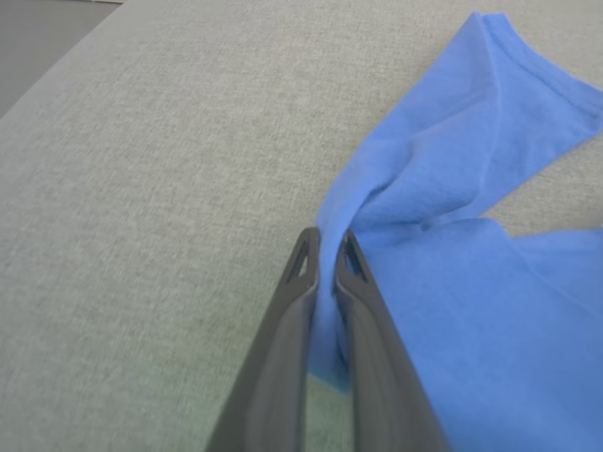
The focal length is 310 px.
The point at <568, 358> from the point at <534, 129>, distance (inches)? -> Around 4.6 inches
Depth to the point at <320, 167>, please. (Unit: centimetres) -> Around 15.5 centimetres
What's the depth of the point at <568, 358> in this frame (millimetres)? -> Around 106 millimetres
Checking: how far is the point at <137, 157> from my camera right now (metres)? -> Around 0.170 metres
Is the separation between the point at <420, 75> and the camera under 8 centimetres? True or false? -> False
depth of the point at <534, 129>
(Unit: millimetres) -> Around 156 millimetres
